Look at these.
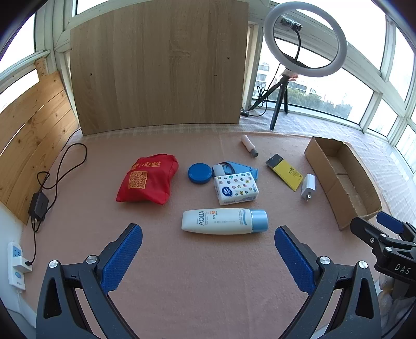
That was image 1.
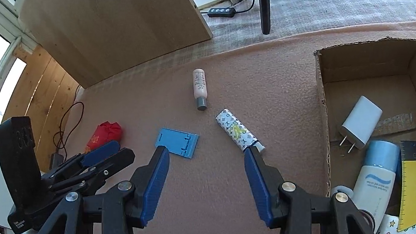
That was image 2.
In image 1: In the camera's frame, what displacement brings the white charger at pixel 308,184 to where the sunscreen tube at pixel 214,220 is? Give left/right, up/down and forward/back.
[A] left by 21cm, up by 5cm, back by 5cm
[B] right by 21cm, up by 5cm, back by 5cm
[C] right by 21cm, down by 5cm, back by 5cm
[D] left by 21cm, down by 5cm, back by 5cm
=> [D] left by 21cm, down by 5cm, back by 5cm
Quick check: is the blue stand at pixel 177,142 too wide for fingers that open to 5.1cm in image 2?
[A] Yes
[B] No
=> [B] No
